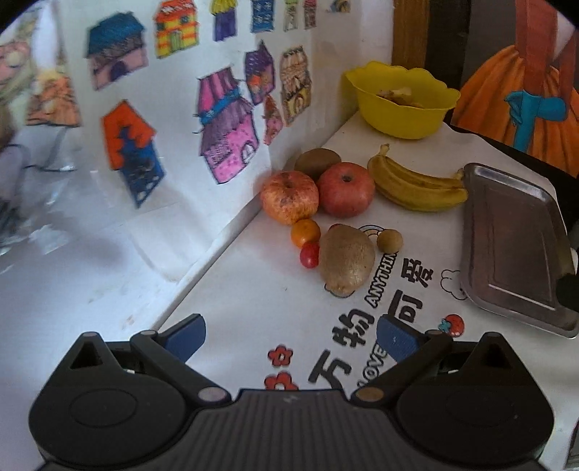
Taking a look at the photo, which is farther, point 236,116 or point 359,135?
point 359,135

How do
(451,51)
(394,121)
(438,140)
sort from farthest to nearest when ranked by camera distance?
1. (451,51)
2. (438,140)
3. (394,121)

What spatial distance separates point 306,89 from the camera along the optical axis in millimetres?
334

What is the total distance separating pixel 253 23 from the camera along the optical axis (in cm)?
19.1

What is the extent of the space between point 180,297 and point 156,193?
0.400 ft

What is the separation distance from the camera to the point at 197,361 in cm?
22.8

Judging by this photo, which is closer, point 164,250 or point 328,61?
point 164,250

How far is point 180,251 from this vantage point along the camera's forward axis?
22.8 cm

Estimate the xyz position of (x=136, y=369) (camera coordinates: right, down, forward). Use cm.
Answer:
(-5.8, 4.4, 8.0)

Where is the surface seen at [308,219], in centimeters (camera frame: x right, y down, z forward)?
(1.9, -3.5, 29.9)

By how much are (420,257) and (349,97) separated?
0.386 m

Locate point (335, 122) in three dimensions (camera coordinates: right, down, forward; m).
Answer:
(0.086, -0.252, 0.477)

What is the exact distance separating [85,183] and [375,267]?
28.1 cm

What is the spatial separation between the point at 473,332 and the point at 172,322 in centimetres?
31.5

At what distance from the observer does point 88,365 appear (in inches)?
2.65

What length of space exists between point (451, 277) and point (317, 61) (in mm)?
352

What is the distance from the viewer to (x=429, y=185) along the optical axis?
1.065 feet

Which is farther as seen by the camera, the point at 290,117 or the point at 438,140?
the point at 438,140

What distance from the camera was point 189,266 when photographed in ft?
0.774

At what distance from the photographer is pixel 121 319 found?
8.04 inches

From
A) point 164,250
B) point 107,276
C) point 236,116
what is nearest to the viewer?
point 107,276

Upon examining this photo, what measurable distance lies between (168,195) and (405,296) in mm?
247

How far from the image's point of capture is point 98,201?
0.496ft
